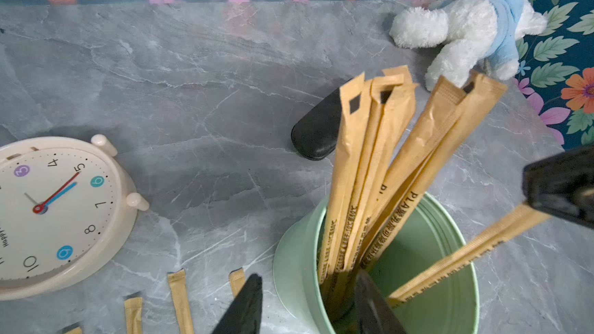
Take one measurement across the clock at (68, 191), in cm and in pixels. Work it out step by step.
Real size ≈ 12.3 cm
Endpoints: (66, 137), (73, 283)
Size in the image = sqrt((73 - 66)^2 + (283 - 137)^2) = 146 px
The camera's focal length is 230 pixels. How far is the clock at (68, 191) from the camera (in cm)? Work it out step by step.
Depth = focal length * real size / size in the image = 230 * 12.3 / 146 = 19.4 cm
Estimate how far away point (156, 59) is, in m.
0.314
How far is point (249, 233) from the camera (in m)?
0.259
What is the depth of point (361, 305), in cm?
8.3
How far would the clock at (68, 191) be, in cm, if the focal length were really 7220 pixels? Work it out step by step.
Depth = focal length * real size / size in the image = 7220 * 12.3 / 146 = 608.3 cm
